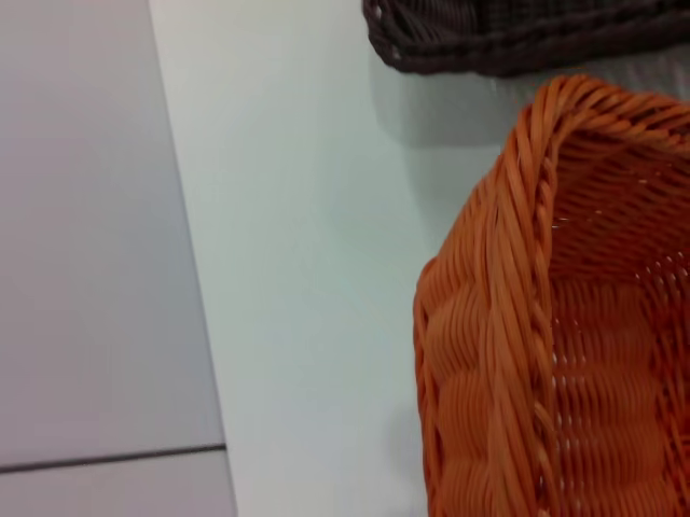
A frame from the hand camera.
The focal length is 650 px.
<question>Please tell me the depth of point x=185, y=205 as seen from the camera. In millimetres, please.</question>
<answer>~486 mm</answer>
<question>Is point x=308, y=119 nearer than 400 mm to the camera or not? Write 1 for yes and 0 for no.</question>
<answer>0</answer>
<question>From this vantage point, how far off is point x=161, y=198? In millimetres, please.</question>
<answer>~493 mm</answer>
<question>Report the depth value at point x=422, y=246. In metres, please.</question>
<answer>~0.433 m</answer>
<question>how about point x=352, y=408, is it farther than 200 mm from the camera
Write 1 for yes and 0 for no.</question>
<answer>1</answer>
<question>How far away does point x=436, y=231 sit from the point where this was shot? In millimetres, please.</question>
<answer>~436 mm</answer>
